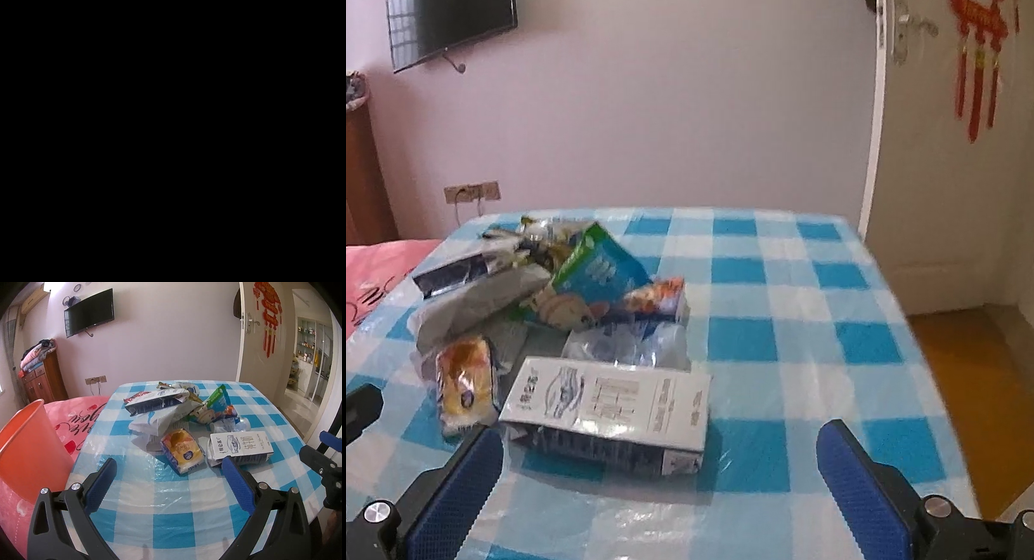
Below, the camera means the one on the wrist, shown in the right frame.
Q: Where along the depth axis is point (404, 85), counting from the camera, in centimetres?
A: The distance between the lens and point (404, 85) is 138.7 cm.
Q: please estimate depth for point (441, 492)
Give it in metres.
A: The estimated depth of point (441, 492) from the camera is 0.066 m.
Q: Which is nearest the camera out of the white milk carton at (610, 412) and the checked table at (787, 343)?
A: Looking at the white milk carton at (610, 412) and the checked table at (787, 343), the camera sits closer to the white milk carton.
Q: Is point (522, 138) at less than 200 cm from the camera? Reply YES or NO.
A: YES
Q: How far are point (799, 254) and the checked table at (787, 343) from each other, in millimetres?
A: The segment joining point (799, 254) and the checked table at (787, 343) has a length of 169 mm.
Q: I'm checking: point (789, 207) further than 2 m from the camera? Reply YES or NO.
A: NO
